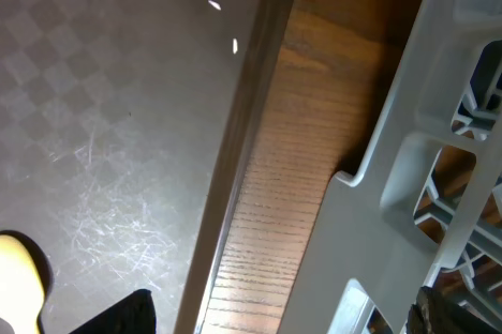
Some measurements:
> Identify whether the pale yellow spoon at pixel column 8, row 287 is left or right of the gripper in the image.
It's left for the pale yellow spoon at pixel column 8, row 287.
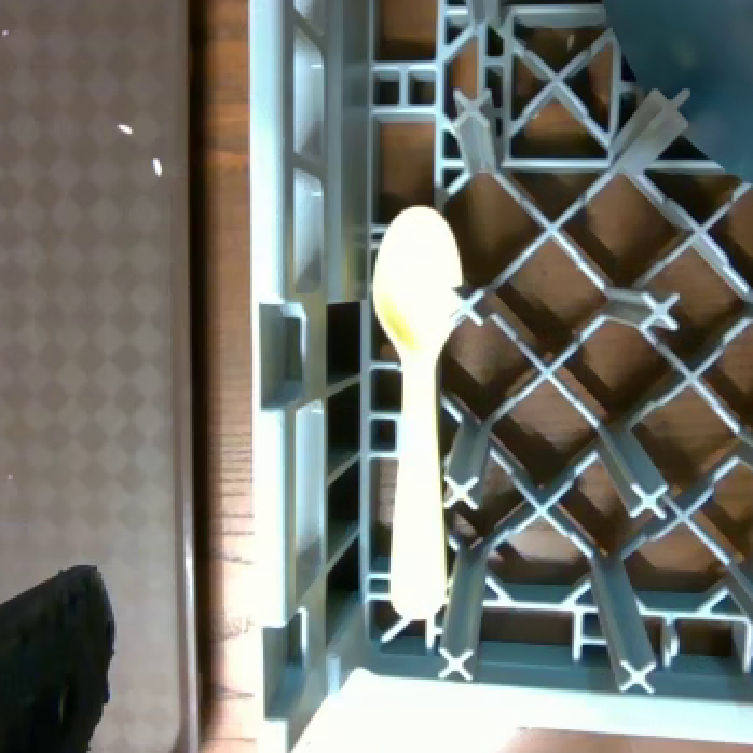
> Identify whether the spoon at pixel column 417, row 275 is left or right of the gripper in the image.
It's left for the spoon at pixel column 417, row 275.
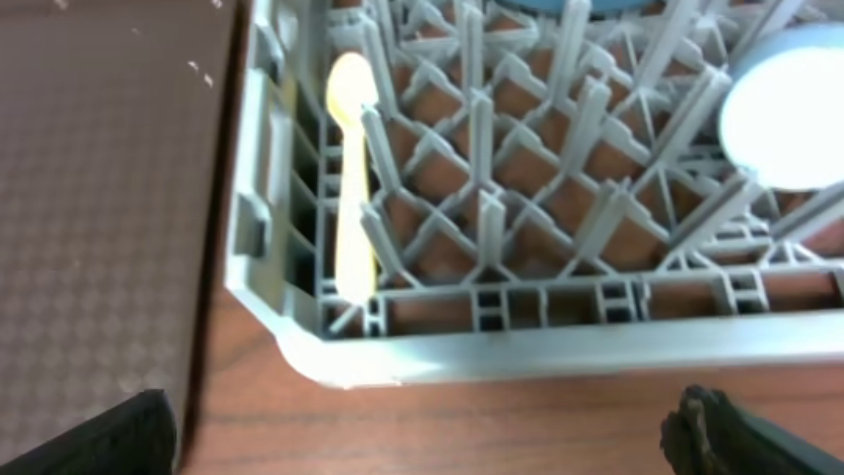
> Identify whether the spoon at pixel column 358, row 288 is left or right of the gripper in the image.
It's left for the spoon at pixel column 358, row 288.
